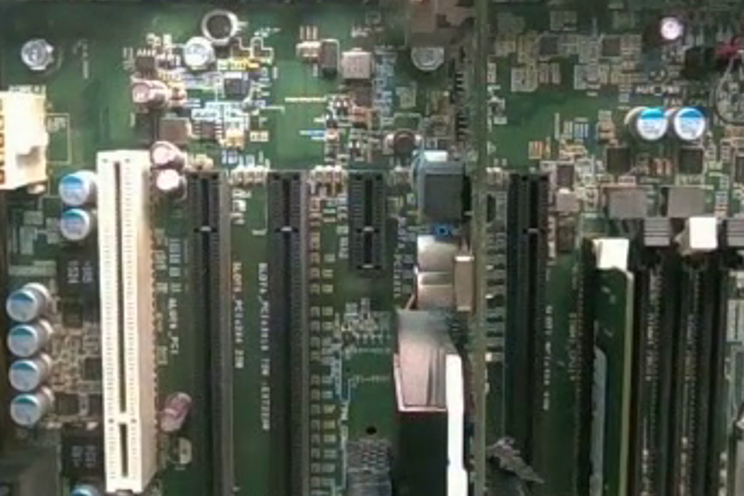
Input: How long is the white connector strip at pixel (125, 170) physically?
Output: Somewhere around 8.5 cm.
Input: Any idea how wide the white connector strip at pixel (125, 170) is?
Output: 1.3 cm or so.
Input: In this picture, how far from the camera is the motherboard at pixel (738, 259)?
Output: Close to 20.9 cm.
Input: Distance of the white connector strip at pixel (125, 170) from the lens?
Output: 21.1 cm from the camera.
